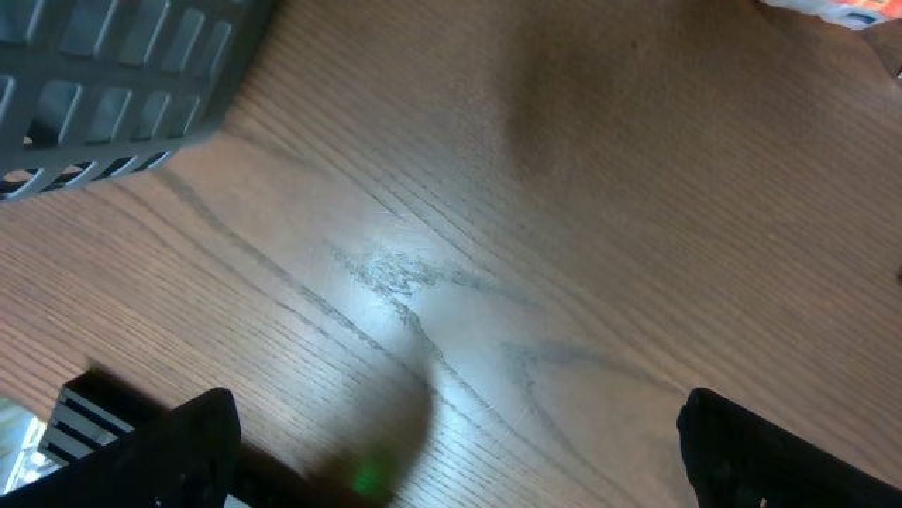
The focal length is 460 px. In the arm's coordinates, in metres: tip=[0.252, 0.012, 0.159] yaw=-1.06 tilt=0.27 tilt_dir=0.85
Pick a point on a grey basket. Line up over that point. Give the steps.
Grey basket: at (123, 68)
Spot straight below the gripper: (480, 256)
Error right in the picture ≈ -0.122 m
Error up in the picture ≈ 0.082 m
Picture right, in the arm's axes = (cos(yaw), sin(yaw)) = (cos(-1.06), sin(-1.06)) = (0.489, -0.872)
Picture up, in the arm's axes = (-sin(yaw), cos(yaw)) = (0.872, 0.489)
Move = error right * picture right + error up * picture up = -0.122 * (0.489, -0.872) + 0.082 * (0.872, 0.489) = (0.012, 0.146) m
New position = tip + move = (0.252, 0.012) + (0.012, 0.146) = (0.264, 0.158) m
Distance to move = sqrt(0.012^2 + 0.146^2) = 0.146 m
Lined up to begin with (within 0.02 m)? 0.146 >= 0.02, so no
